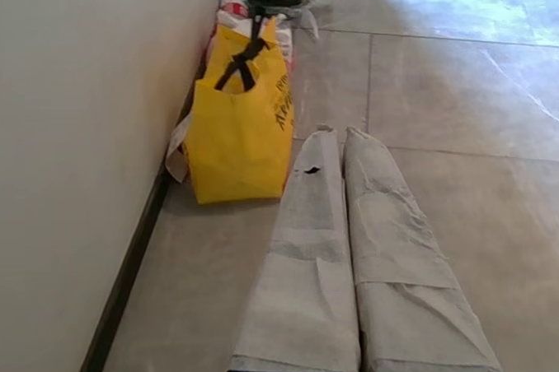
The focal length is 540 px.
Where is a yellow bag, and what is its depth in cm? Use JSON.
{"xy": [239, 137], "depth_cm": 85.1}
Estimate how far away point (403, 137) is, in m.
1.117
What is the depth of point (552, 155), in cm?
107.8
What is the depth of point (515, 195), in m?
1.005
